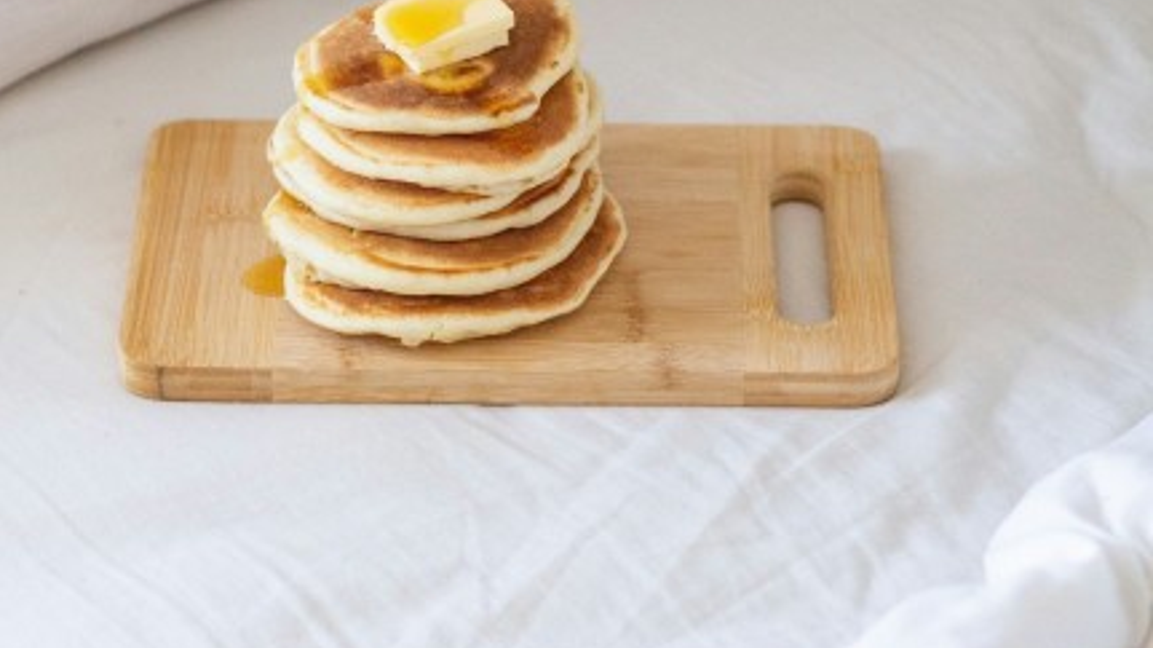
Q1. Guess the length of the pancake at x=464, y=309.
A1. 0.10 metres

Q2. How wide does the hand have to open to take the cutting board handle hole at x=801, y=253?
A2. 0.02 metres

Q3. Can you estimate how far the cutting board handle hole at x=801, y=253 is from the pancake at x=464, y=309?
A3. 0.14 metres

Q4. How long is the bamboo cutting board at x=581, y=357, measured along its longest visible side?
A4. 0.26 metres

Q5. Depth of the pat of butter at x=445, y=22 from the viewer?
A5. 1.40 metres

Q6. Let's figure out how wide the stack of pancakes at x=442, y=180 is.
A6. 0.12 metres

